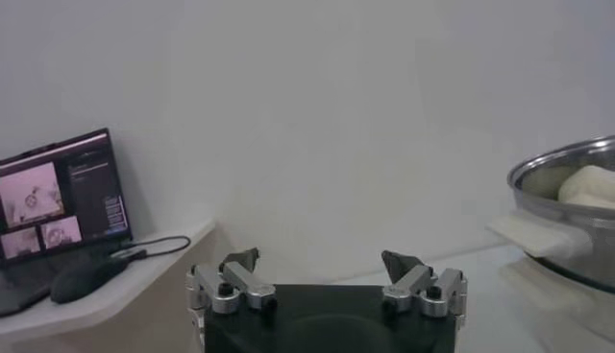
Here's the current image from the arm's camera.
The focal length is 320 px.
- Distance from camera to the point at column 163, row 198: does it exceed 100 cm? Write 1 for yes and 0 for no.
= 0
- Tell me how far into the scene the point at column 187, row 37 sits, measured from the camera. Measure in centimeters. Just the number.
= 63.8
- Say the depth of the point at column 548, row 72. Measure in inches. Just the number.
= 22.8
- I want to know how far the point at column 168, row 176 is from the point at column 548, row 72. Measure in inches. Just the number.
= 30.9
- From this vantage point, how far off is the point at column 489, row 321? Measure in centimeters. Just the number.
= 45.6
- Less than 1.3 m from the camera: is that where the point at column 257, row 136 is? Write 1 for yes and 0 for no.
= 1
